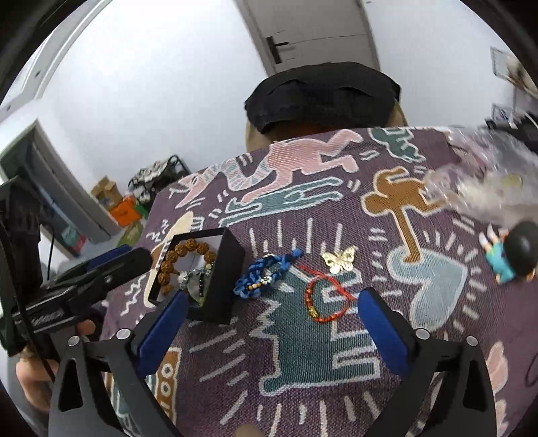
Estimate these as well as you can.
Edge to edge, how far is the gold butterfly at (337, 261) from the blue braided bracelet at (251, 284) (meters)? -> 0.027 m
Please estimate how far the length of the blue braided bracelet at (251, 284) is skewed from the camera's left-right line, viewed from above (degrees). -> 41°
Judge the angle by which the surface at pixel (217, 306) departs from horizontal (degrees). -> 90°
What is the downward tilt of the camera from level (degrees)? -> 42°
